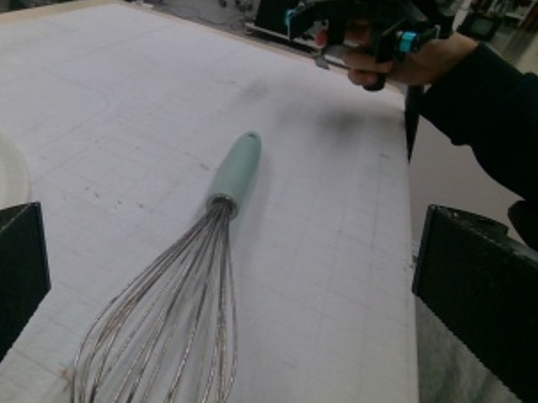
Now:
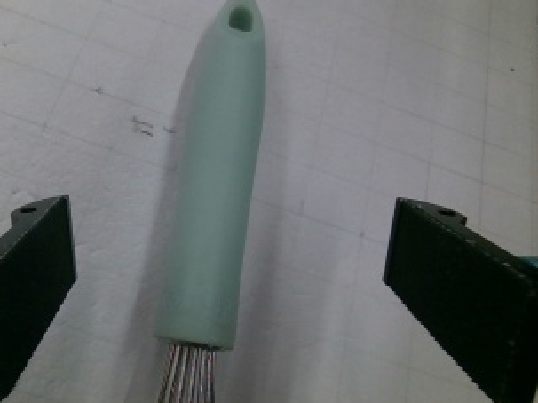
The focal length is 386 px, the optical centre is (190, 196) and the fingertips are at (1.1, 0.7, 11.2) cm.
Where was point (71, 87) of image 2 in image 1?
[176, 151]
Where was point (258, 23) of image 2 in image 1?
[258, 134]
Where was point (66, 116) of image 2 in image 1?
[171, 159]
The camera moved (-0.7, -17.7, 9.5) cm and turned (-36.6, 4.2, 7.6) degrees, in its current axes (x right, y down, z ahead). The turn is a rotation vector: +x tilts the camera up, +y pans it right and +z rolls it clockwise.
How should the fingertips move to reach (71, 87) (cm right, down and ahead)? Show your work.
Same point in image 1: (176, 151)
Lens distortion: small
With the camera's turn undone = (176, 151) rotated by (36.6, -4.2, -7.6) degrees = (107, -162)
Parallax in y = -162 - 87 = -249 px
Pixels from centre = -162 - 196 = -358 px
Depth = (focal length · move down - pixels from centre · move ahead) / parallax = (386 · (-17.7) - (-358) · 9.5) / (-249) = (-6832.2 - (-3401)) / (-249) = -3431.2 / (-249) = 13.8 cm
Right of the camera = (x - centre x) · depth / focal length = (71 - 190) · 13.8 / 386 = -4.3 cm
Down from the camera = (y - centre y) · depth / focal length = (87 - 196) · 13.8 / 386 = -3.9 cm
Offset = (right, down, depth) - fingertips = (-4.3, -3.9, 13.8) - (1.1, 0.7, 11.2) = (-5.4, -4.6, 2.6) cm
Between the fingers? no
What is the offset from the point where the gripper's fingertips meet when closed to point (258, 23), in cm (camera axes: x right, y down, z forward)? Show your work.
Same point in image 1: (258, 134)
Lens distortion: small
With the camera's turn undone = (258, 134) rotated by (36.6, -4.2, -7.6) degrees = (217, -208)
Parallax in y = -208 - 23 = -231 px
Pixels from centre = -208 - 196 = -404 px
Depth = (focal length · move down - pixels from centre · move ahead) / parallax = (386 · (-17.7) - (-404) · 9.5) / (-231) = (-6832.2 - (-3838)) / (-231) = -2994.2 / (-231) = 13.0 cm
Right of the camera = (x - centre x) · depth / focal length = (258 - 190) · 13.0 / 386 = 2.3 cm
Down from the camera = (y - centre y) · depth / focal length = (23 - 196) · 13.0 / 386 = -5.8 cm
Offset = (right, down, depth) - fingertips = (2.3, -5.8, 13.0) - (1.1, 0.7, 11.2) = (1.2, -6.5, 1.8) cm
Between the fingers? no
